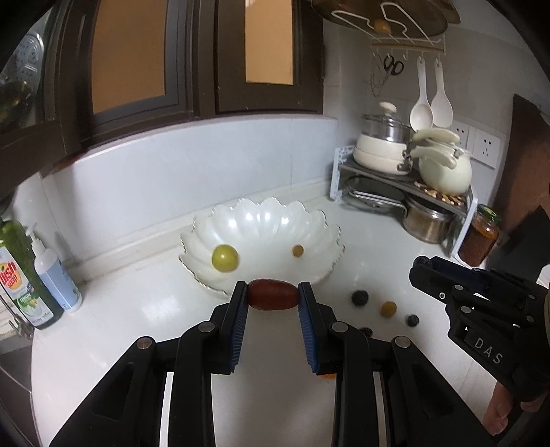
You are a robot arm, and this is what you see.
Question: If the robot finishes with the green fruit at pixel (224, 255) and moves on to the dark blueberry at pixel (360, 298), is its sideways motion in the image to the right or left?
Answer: right

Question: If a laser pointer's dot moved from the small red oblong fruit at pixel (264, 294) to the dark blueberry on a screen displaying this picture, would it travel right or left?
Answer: right

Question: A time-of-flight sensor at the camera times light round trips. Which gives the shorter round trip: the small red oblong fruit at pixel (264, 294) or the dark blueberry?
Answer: the small red oblong fruit

